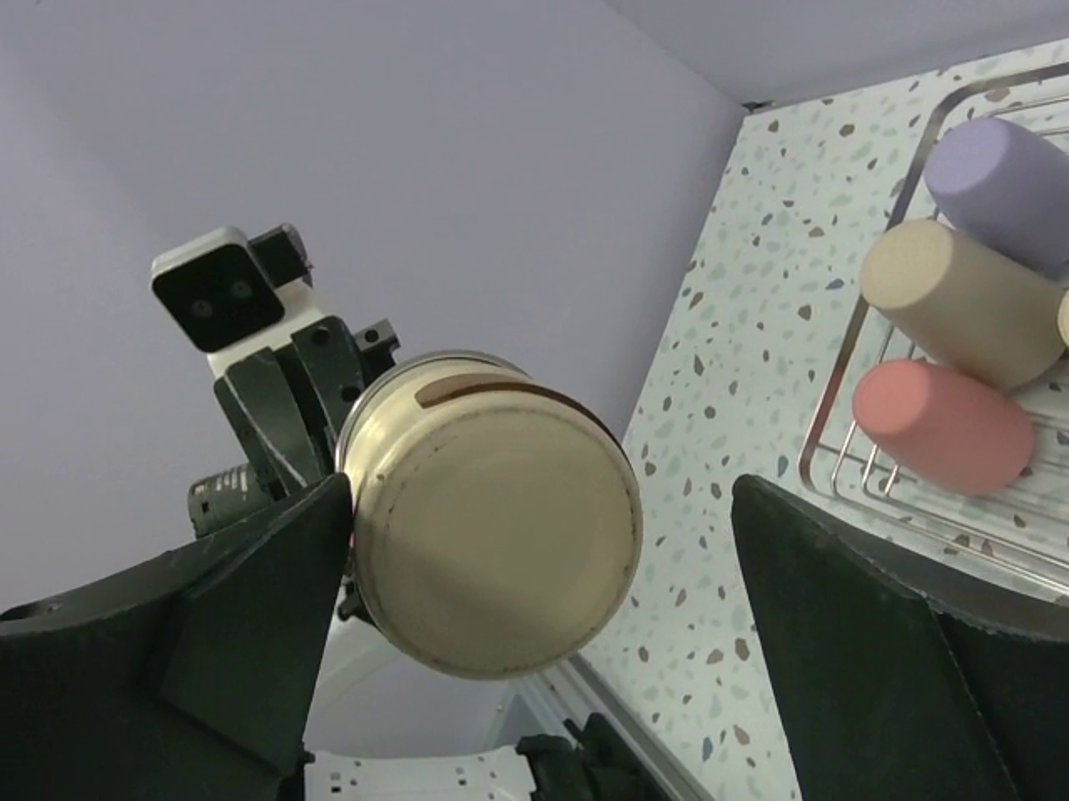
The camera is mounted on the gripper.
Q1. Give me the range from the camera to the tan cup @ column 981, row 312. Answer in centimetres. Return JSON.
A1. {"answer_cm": 40.0}

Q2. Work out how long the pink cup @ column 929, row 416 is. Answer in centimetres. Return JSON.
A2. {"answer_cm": 12.4}

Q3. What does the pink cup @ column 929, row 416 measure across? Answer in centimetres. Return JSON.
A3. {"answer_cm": 7.1}

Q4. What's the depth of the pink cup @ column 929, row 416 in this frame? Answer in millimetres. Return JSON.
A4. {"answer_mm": 393}

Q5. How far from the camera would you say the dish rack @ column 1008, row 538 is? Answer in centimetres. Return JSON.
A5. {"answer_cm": 45.1}

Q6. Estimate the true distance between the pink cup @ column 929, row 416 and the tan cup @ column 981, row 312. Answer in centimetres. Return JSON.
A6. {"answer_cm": 7.4}

